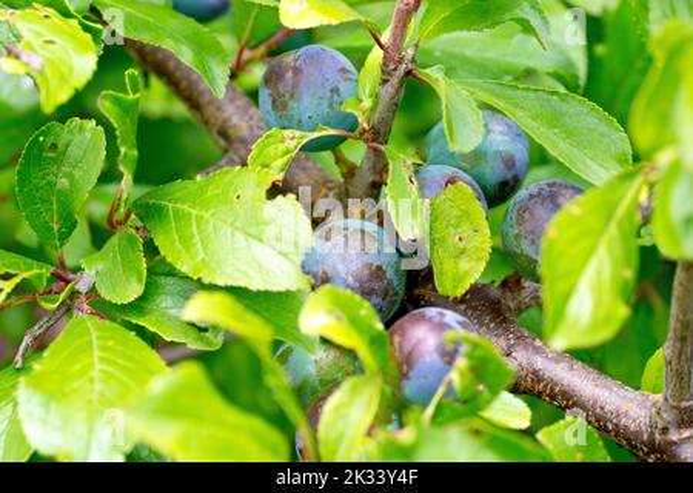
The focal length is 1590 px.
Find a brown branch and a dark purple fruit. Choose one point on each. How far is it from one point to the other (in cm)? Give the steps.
Brown branch: at (230, 120), depth ~ 24.7 cm
Dark purple fruit: at (487, 157), depth ~ 21.6 cm
Difference in the image plane ~ 3.8 cm
Depth difference = 24.7 - 21.6 = 3.1 cm
Total distance = sqrt(difference in the image plane**2 + depth difference**2) = sqrt(3.8**2 + 3.1**2) = 4.9 cm
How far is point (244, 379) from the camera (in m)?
0.304
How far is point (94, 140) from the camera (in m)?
0.201
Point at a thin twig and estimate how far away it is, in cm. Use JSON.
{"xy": [245, 39], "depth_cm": 24.8}
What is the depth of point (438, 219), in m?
0.198
